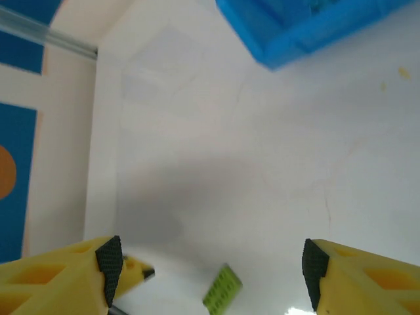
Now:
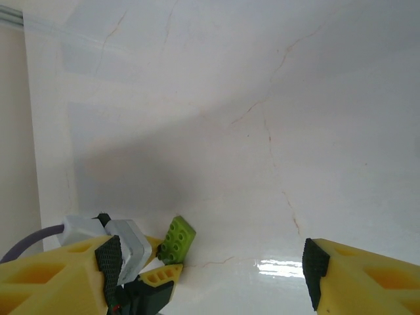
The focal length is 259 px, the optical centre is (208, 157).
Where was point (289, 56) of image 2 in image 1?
[355, 148]
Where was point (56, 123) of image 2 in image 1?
[114, 150]
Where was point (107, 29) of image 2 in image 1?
[179, 82]
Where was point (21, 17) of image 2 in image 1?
[95, 52]
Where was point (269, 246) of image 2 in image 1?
out of view
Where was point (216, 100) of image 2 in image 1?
[279, 170]
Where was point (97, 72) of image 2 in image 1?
[163, 116]
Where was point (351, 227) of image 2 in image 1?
out of view
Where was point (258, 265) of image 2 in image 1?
out of view
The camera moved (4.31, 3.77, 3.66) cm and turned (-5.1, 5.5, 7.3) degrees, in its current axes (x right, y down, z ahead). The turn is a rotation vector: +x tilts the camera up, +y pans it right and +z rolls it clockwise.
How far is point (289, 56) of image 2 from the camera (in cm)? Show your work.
Match in image 1: (355, 148)
Lens distortion: small
Without the rotation = (355, 148) rotated by (5.1, -5.5, -7.3) degrees = (321, 109)
Parallax in y = 109 − 56 = 53 px
Pixels from centre = 109 − 157 = -48 px
Depth = (focal length × move down − pixels from centre × move ahead) ÷ parallax = (259 × 3.77 − (-48) × 3.66) ÷ 53 = (976.43 − (-175.68)) ÷ 53 = 1152.11 ÷ 53 = 21.7 cm
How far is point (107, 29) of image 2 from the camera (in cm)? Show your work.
Match in image 1: (179, 82)
Lens distortion: small
Without the rotation = (179, 82) rotated by (5.1, -5.5, -7.3) degrees = (141, 61)
Parallax in x = 141 − 107 = 34 px
Pixels from centre = 141 − 208 = -67 px
Depth = (focal length × move right − pixels from centre × move ahead) ÷ parallax = (259 × 4.31 − (-67) × 3.66) ÷ 34 = (1116.29 − (-245.22)) ÷ 34 = 1361.51 ÷ 34 = 40.0 cm
